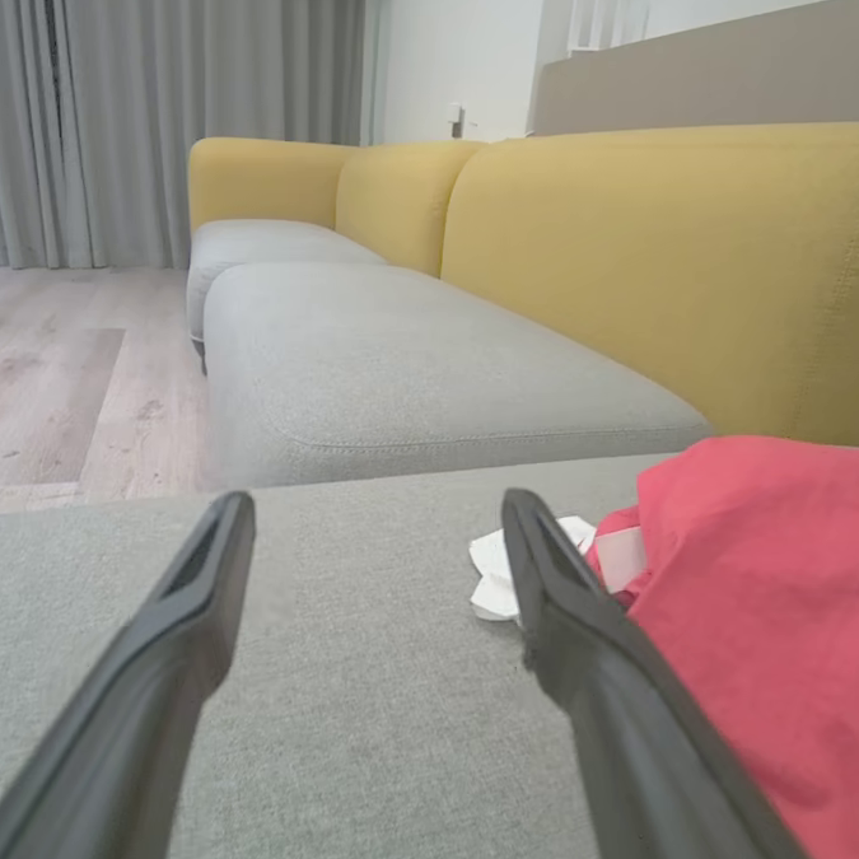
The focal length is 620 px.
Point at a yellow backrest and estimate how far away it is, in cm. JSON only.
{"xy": [778, 262], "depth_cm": 70.9}
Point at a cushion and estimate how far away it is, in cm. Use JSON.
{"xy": [382, 377], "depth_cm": 71.1}
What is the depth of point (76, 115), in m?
2.965
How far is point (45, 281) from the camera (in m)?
2.856
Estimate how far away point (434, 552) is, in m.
0.348
